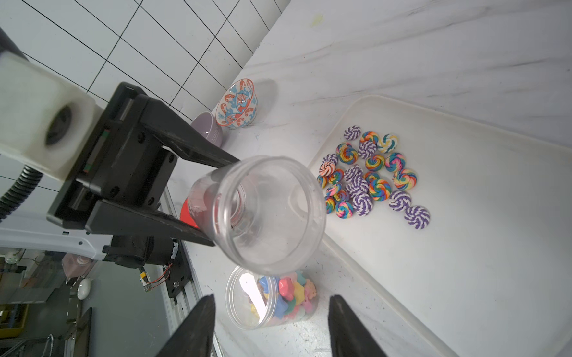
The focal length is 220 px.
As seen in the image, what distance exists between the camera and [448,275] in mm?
247

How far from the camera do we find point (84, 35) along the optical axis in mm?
454

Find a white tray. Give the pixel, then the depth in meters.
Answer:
(473, 258), 0.242 meters

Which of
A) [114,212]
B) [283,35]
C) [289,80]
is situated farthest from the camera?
[283,35]

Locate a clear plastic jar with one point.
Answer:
[272, 214]

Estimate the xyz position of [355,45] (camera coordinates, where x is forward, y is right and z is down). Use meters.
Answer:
(0.443, 0.133, -0.243)

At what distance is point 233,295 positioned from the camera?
24.8 centimetres

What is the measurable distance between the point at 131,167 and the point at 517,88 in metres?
0.414

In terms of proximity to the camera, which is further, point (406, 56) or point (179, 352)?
point (406, 56)

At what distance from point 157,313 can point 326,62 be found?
63.7 cm

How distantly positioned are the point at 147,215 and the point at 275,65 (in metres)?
0.522

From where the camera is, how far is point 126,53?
0.511m

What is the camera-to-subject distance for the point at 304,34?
547 mm

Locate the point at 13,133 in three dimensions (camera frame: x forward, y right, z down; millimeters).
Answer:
(70, -97, -15)

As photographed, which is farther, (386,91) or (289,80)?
(289,80)

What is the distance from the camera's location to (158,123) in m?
0.149

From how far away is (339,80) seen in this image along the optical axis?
0.432m

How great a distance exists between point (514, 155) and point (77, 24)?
30.45 inches

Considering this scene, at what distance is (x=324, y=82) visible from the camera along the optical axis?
17.75 inches
